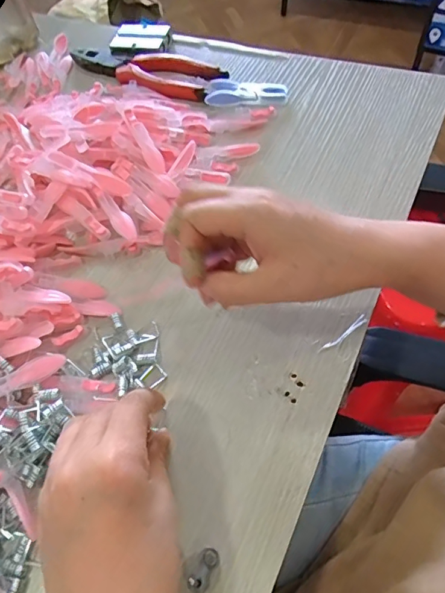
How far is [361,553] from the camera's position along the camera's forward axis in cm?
31.6

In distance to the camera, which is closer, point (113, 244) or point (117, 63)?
point (113, 244)

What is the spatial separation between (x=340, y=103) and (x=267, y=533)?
1.231 feet

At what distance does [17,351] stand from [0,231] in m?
0.104

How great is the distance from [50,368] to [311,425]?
0.182 m

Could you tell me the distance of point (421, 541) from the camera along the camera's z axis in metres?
0.295

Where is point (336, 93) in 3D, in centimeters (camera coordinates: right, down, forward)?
(11.1, -19.6, 44.2)

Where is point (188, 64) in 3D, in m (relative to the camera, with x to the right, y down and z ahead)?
(-0.036, -0.248, 0.486)

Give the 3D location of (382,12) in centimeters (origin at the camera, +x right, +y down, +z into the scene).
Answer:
(60.0, -106.5, 170.9)

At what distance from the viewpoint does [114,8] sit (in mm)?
1575

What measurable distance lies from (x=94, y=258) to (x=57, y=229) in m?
0.041

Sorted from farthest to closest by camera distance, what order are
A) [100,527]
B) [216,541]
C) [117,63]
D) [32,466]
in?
[117,63]
[32,466]
[216,541]
[100,527]

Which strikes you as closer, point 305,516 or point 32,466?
point 32,466

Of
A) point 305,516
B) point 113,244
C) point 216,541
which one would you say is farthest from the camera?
point 113,244

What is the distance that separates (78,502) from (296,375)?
15.8 cm

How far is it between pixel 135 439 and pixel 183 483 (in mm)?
75

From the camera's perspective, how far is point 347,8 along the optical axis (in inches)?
69.18

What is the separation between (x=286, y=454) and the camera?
28.3cm

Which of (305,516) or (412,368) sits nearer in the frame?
(305,516)

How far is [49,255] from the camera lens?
382 millimetres

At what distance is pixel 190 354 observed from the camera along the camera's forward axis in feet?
1.069

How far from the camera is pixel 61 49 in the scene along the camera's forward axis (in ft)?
1.760

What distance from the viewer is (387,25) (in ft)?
5.745
